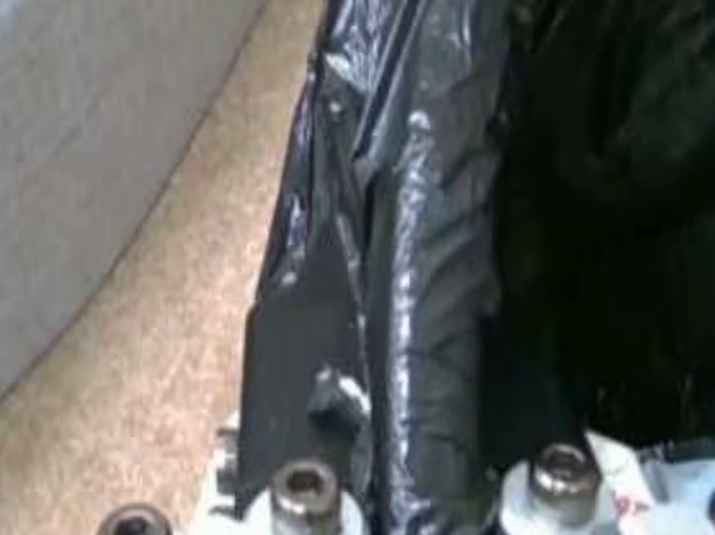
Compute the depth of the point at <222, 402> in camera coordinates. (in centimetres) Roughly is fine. Around 47 cm.
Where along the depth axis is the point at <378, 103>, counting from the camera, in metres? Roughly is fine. That's 0.14 m.
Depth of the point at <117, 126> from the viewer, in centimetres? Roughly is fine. Close to 47 cm.
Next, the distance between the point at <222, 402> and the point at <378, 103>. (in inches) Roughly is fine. It comes to 14 in.
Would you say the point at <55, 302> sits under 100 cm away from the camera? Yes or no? Yes
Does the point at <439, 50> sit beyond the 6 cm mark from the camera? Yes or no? Yes
